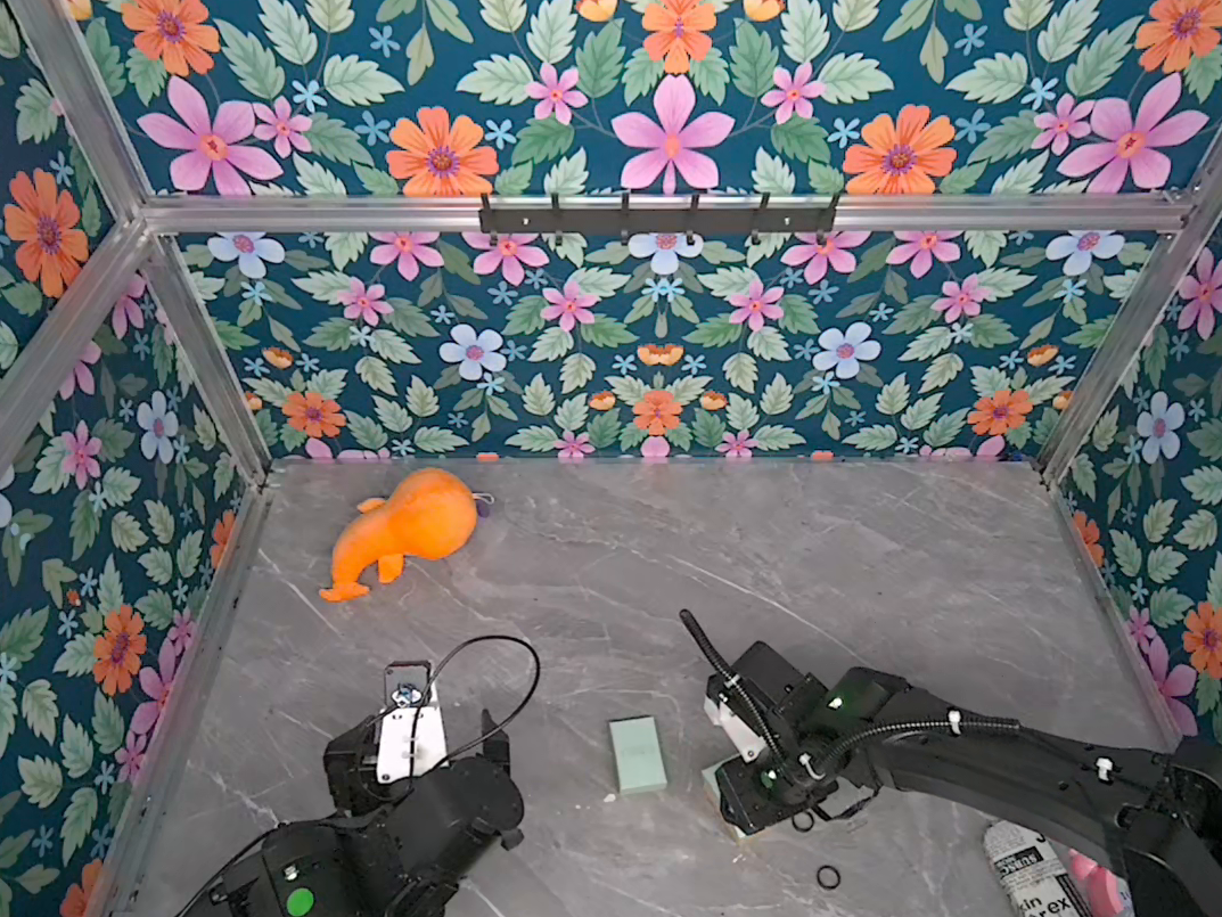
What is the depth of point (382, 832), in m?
0.528
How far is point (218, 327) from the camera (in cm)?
108.6
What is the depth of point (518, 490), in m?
1.202
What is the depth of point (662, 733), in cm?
96.0
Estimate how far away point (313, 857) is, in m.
0.501
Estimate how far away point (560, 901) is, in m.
0.845
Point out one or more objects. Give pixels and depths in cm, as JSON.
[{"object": "left mint green box", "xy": [636, 747], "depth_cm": 92.0}, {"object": "orange plush toy", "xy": [429, 515], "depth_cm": 108.2}]
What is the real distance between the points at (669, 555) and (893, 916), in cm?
50.4
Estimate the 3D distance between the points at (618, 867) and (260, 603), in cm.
57.5
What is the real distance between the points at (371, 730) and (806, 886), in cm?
47.3
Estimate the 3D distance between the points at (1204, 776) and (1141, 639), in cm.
72.1
